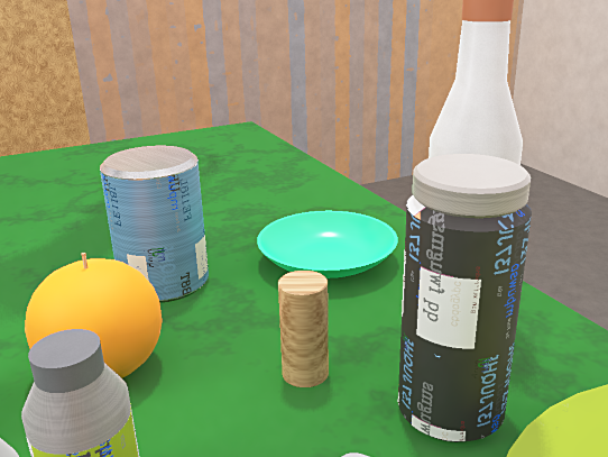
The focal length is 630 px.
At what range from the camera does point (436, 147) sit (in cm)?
40.8

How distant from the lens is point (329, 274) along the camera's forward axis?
0.50 metres

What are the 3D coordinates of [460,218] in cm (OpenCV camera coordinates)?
(7.5, -0.5, 29.9)

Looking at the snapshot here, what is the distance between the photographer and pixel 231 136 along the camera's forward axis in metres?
0.94

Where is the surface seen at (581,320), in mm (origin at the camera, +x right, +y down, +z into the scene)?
(206, 68, 464)

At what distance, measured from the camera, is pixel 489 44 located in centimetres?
37.7

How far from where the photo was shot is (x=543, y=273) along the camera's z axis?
2320 mm

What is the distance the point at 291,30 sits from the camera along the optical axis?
2779 millimetres

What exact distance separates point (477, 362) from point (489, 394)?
0.03 meters

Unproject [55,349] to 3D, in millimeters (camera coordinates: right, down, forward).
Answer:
(-109, 53, 280)

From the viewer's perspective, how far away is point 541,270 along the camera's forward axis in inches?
92.31

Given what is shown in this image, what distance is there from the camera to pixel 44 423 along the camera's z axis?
27.3cm

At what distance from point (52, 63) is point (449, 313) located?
1.31 meters

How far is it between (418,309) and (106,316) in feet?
0.60

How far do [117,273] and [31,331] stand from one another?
5.9 centimetres

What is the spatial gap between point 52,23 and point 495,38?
1233 millimetres

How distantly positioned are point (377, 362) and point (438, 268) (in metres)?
0.14

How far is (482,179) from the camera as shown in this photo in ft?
0.99
